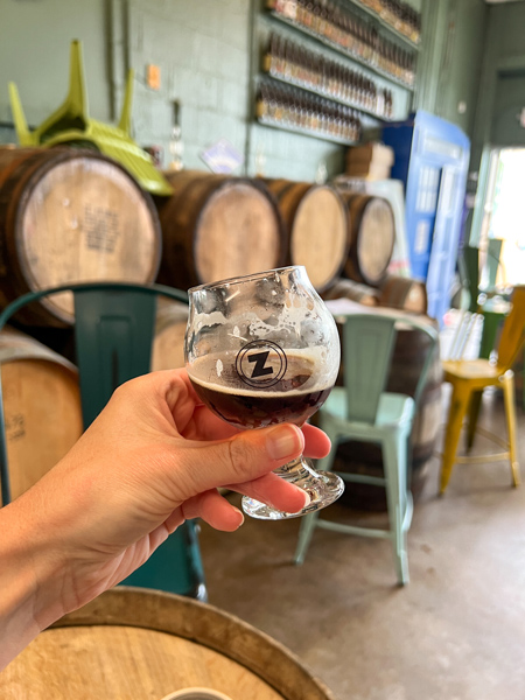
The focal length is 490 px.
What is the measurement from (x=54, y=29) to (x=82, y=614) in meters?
2.67

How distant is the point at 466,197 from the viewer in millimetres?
7996

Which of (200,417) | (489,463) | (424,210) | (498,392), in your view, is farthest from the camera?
(424,210)

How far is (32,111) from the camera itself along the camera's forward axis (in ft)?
7.77

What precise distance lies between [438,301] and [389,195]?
225 cm

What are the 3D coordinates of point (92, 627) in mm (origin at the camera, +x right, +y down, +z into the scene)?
(-236, 385, 676)

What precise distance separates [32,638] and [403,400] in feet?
5.56

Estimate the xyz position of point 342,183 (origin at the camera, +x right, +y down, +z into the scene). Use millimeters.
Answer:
(769, -1600, 4676)

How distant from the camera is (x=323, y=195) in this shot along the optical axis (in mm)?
2816

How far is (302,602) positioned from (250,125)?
10.9 feet

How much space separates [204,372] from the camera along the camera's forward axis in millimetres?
593

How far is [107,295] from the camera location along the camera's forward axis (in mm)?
1248

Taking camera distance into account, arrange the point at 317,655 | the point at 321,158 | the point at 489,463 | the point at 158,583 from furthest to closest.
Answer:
the point at 321,158
the point at 489,463
the point at 317,655
the point at 158,583

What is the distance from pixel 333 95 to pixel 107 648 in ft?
15.6

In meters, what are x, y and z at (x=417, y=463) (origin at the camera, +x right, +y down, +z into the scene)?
(0.75, 0.55, 2.36)

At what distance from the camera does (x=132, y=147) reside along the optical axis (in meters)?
2.07

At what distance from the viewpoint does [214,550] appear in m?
2.09

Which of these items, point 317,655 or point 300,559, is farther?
point 300,559

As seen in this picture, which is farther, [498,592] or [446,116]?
[446,116]

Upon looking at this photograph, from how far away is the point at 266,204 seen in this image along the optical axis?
2.34m

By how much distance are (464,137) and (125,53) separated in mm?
5617

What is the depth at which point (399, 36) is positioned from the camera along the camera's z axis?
5293 millimetres

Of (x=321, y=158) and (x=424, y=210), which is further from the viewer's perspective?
(x=424, y=210)
